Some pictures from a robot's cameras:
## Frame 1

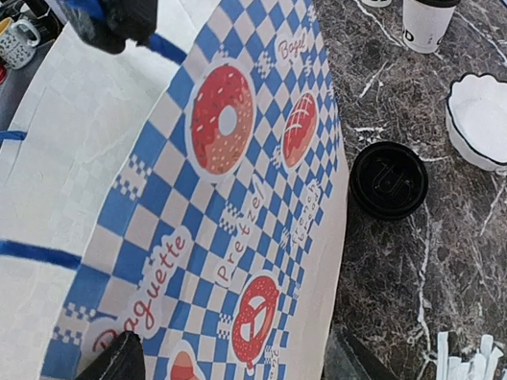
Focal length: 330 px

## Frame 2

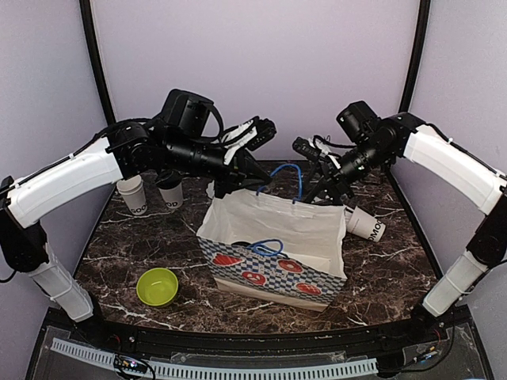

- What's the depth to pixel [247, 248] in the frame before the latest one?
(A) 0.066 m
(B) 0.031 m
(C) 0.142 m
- C
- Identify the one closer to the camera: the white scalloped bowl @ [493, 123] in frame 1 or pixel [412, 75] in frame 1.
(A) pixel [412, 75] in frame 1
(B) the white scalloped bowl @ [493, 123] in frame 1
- B
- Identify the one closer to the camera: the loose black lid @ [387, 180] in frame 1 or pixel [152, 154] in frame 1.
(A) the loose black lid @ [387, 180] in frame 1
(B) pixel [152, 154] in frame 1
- B
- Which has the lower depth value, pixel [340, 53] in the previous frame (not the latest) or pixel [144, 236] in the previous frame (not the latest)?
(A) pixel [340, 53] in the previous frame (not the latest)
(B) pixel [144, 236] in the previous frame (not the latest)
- B
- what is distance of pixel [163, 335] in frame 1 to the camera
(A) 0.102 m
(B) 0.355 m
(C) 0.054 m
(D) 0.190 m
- A
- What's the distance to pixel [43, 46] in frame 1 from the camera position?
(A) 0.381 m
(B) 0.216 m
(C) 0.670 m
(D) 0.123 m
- C
